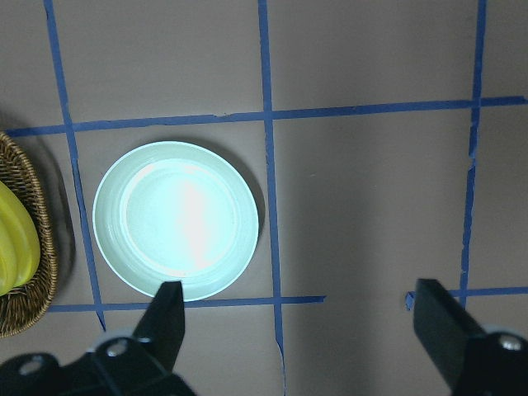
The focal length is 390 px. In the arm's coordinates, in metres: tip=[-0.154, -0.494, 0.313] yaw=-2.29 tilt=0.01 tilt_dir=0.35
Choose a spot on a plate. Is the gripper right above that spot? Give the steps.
Plate: pixel (175, 214)
Spot straight below the gripper: (288, 176)
Offset right in the picture ~ -0.139 m
Offset up in the picture ~ -0.045 m
Picture right, in the arm's axes = (cos(yaw), sin(yaw)) = (cos(-2.29), sin(-2.29)) = (-0.659, -0.752)
Picture up, in the arm's axes = (-sin(yaw), cos(yaw)) = (0.752, -0.659)
Move = offset right * picture right + offset up * picture up = -0.139 * (-0.659, -0.752) + (-0.045) * (0.752, -0.659) = (0.058, 0.134) m
Target = tip + move = (-0.154, -0.494) + (0.058, 0.134) = (-0.096, -0.360) m
Length of the move = sqrt(0.058**2 + 0.134**2) = 0.146 m
Lined up (within 0.02 m)? 0.146 >= 0.02, so no
